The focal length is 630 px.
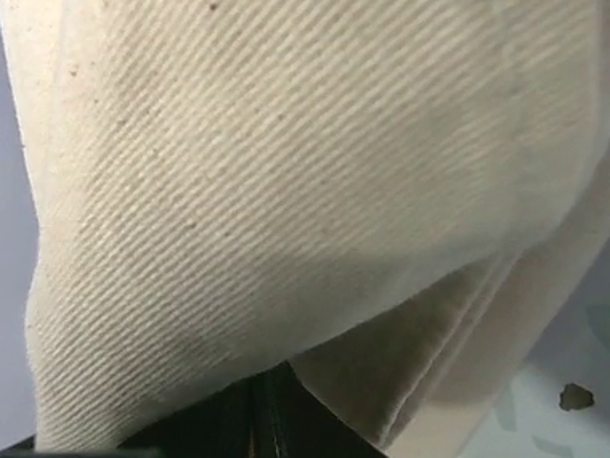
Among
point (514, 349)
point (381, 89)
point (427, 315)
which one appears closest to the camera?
point (381, 89)

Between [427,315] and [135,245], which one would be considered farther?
[427,315]

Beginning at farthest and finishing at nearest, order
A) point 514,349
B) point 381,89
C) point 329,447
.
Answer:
point 514,349 > point 329,447 > point 381,89

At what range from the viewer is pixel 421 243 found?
72 millimetres

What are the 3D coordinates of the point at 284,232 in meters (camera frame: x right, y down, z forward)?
(-0.002, 0.000, 0.068)

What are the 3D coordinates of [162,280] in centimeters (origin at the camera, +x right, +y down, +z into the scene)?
(-1.6, 0.6, 7.2)

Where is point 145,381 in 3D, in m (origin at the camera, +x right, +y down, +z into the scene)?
(-0.021, 0.020, 0.081)

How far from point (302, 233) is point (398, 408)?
0.07 meters

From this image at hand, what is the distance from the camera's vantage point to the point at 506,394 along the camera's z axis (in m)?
0.15

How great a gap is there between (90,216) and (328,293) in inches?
1.13

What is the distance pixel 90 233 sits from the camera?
0.07m

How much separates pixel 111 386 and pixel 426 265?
0.04 meters

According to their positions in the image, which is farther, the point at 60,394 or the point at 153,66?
the point at 60,394

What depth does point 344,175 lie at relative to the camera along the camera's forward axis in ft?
0.21

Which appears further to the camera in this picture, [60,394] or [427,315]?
[427,315]

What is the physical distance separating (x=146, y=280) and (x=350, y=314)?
2.6 centimetres

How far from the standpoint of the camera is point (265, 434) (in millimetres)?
87

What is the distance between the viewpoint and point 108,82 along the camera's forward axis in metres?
0.07

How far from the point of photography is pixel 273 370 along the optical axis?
113mm

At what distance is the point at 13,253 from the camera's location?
645mm

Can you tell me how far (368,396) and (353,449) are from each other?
0.04 meters

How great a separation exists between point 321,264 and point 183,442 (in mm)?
32

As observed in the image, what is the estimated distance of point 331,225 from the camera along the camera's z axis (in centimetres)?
6.8
